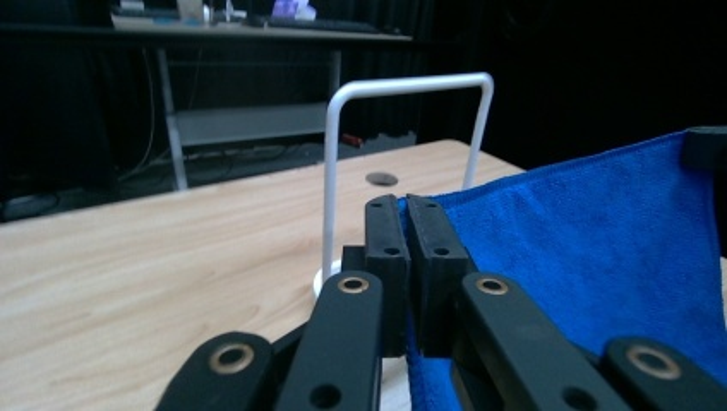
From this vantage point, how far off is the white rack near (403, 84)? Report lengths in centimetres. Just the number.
24.9
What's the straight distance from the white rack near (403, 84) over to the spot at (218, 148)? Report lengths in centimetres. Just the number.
199.2
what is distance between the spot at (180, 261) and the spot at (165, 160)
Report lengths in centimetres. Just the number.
174.4
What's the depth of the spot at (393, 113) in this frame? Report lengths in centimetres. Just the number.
256.2
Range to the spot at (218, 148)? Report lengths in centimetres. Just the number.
204.8
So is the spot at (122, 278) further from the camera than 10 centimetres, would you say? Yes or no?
yes
